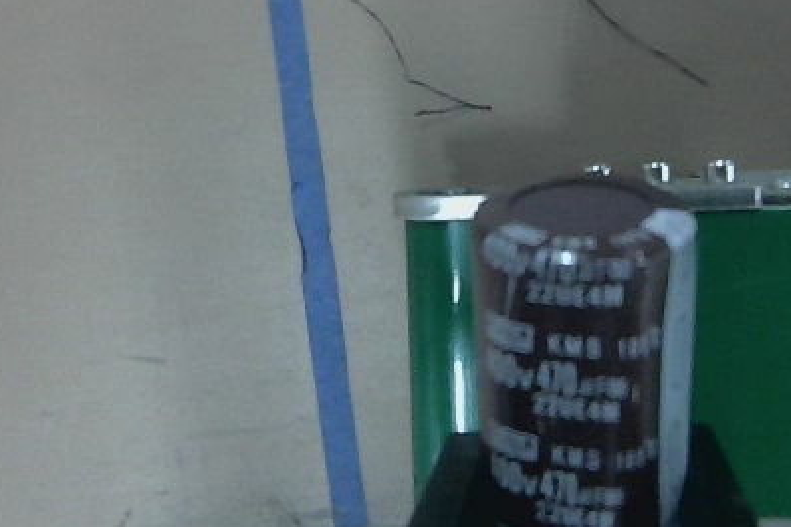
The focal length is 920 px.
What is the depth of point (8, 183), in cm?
27.4
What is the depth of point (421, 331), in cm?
20.8
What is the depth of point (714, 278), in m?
0.210
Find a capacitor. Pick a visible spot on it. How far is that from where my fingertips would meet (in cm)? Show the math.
Where the fingertips would meet: at (570, 482), depth: about 16.0 cm
Capacitor: at (583, 258), depth: about 11.8 cm
Forward = object depth - fingertip depth = 11.8 - 16.0 = -4.2 cm
Right of the fingertips: about -0.1 cm
Down from the fingertips: about -4.4 cm
Straight-line distance = sqrt(forward^2 + right^2 + down^2) = sqrt((-4.2)^2 + (-0.1)^2 + (-4.4)^2) = 6.1 cm
